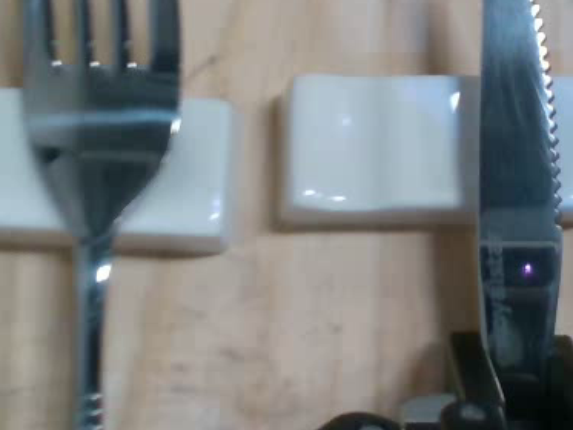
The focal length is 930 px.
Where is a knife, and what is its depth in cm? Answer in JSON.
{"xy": [515, 145], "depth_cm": 17.8}
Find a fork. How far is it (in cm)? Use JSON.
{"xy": [96, 112], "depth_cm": 19.0}
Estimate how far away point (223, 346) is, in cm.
20.7
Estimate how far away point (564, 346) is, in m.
0.177
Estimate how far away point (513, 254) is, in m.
0.177
